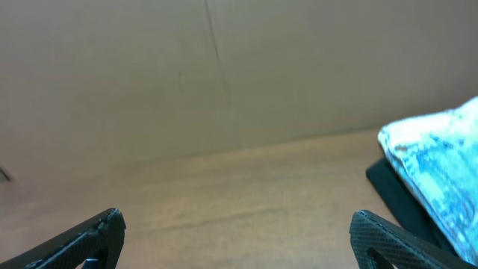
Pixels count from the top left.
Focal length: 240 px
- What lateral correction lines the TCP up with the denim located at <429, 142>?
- Right by 28.6 centimeters.
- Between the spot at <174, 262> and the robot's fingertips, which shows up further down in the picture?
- The spot at <174, 262>.
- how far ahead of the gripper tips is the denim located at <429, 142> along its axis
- About 25.1 centimeters.
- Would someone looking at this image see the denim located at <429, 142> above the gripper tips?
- Yes.
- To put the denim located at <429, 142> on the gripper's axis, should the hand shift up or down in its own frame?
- Down.
